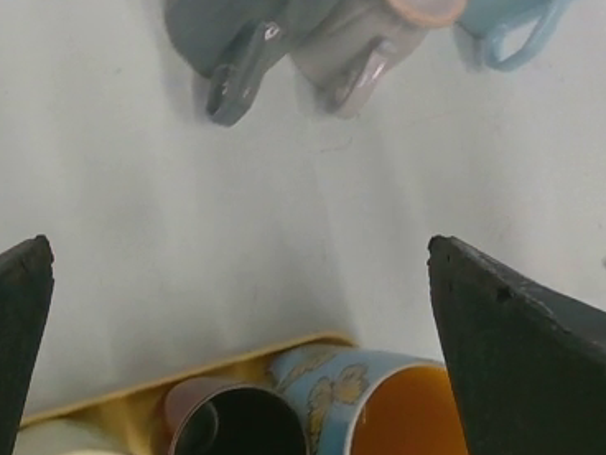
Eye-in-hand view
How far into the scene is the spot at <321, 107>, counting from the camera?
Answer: about 17.0 inches
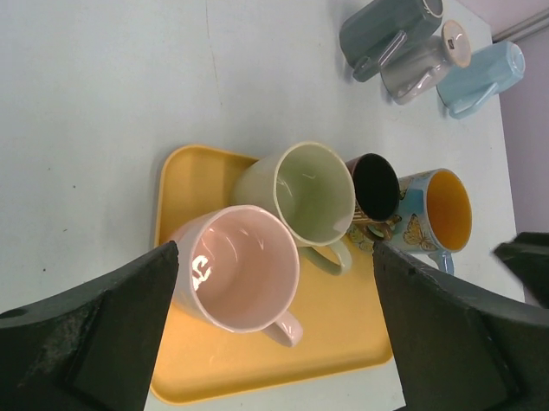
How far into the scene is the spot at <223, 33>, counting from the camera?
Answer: about 14.1 inches
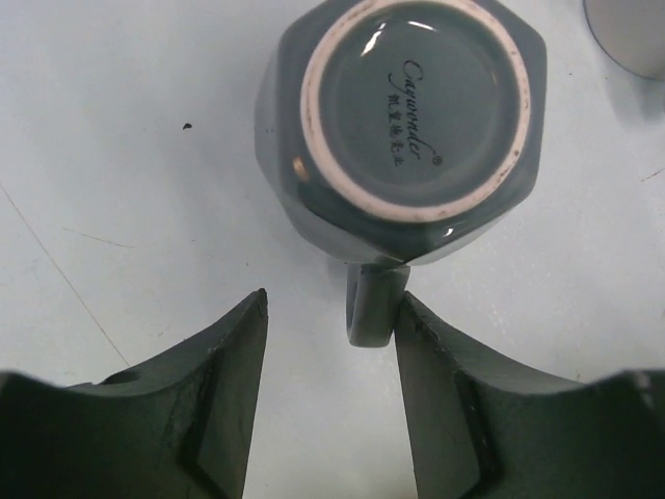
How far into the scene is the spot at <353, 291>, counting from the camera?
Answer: about 5.4 inches
